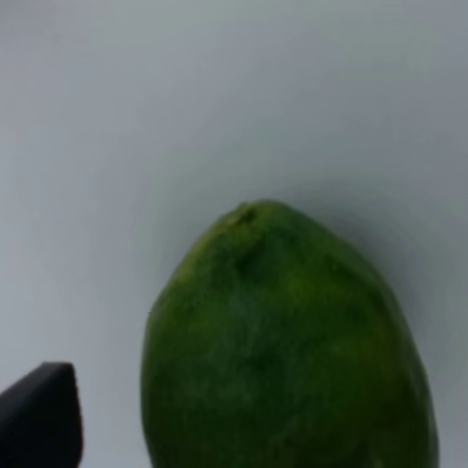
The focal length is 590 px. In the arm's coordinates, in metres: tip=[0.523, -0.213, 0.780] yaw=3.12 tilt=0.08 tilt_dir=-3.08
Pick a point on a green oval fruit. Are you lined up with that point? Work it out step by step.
Green oval fruit: at (287, 341)
Spot straight below the gripper: (299, 388)
Gap right in the picture ≈ -0.003 m
Gap up in the picture ≈ 0.019 m
Picture right, in the arm's axes = (cos(yaw), sin(yaw)) = (cos(3.12), sin(3.12)) = (-1.000, 0.022)
Picture up, in the arm's axes = (-sin(yaw), cos(yaw)) = (-0.022, -1.000)
Move = gap right · picture right + gap up · picture up = -0.003 · (-1.000, 0.022) + 0.019 · (-0.022, -1.000) = (0.003, -0.019) m
Target = tip + move = (0.523, -0.213) + (0.003, -0.019) = (0.526, -0.232) m
Distance to move = √(0.003² + (-0.019)²) = 0.019 m
Lined up (within 0.02 m)? 0.019 < 0.02, so yes
